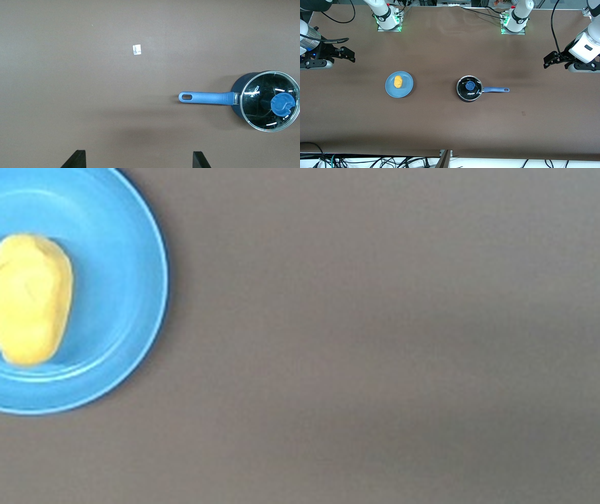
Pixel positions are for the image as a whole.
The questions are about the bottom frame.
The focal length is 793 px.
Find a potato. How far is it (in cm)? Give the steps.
Pixel: (32, 299)
Endpoints: (28, 234), (28, 366)
Span in the image = 366 - 234 = 132 px
True span ≈ 8.8 cm
Depth = focal length * true span / span in the image = 793 * 8.8 / 132 = 52.9 cm
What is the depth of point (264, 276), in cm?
56.6
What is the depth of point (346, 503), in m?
0.596
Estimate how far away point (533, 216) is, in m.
0.555
